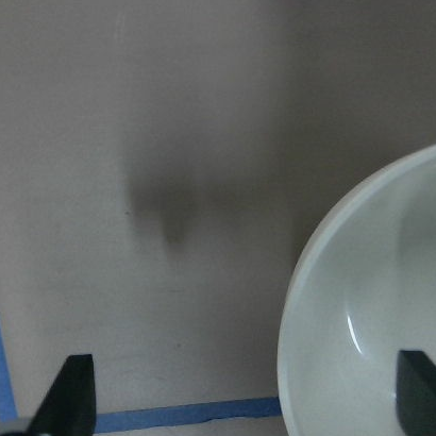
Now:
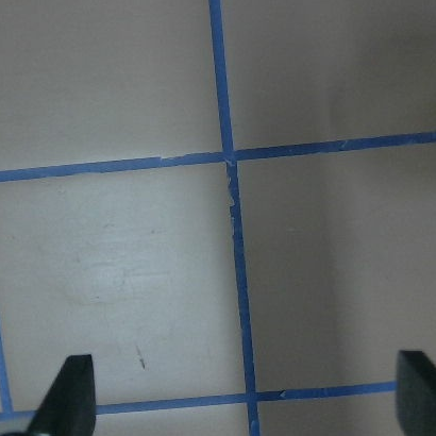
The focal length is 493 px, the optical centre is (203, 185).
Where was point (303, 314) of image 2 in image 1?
out of view
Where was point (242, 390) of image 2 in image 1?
out of view
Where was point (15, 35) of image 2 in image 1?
[87, 169]
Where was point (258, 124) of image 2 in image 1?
out of view
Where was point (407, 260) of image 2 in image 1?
out of view
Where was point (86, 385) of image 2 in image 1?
on the gripper
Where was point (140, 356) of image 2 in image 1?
out of view
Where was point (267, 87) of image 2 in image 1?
out of view
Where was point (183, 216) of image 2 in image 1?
out of view
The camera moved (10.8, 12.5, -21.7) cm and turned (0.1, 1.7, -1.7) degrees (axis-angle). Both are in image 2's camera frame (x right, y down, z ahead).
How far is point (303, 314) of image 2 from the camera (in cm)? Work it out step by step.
Same point in image 1: out of view, so can't triangulate
Depth ≈ 47.1 cm
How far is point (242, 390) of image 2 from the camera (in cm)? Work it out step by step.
Same point in image 1: out of view, so can't triangulate
Depth ≈ 48.2 cm
